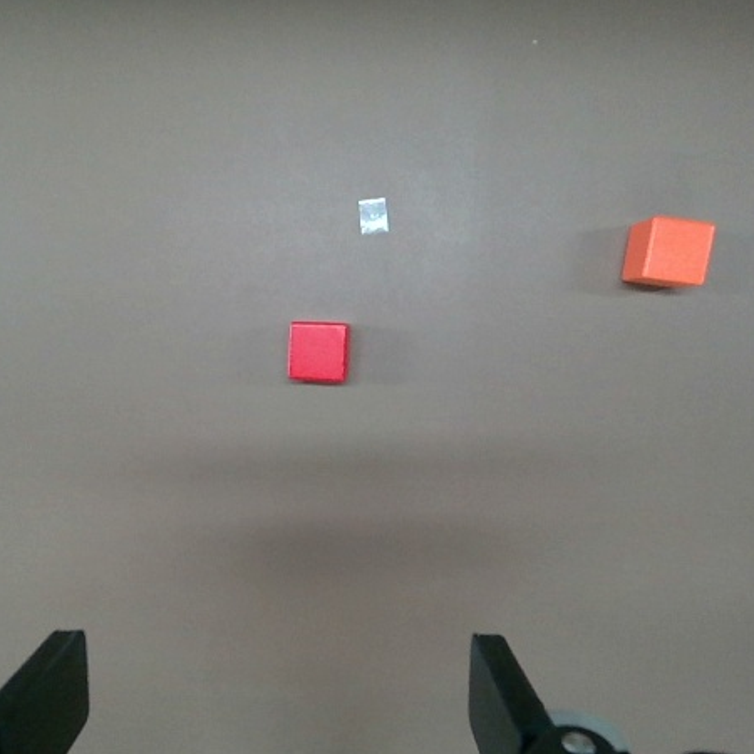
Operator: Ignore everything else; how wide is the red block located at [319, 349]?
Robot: 4.9cm
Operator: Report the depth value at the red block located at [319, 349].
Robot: 54.5cm
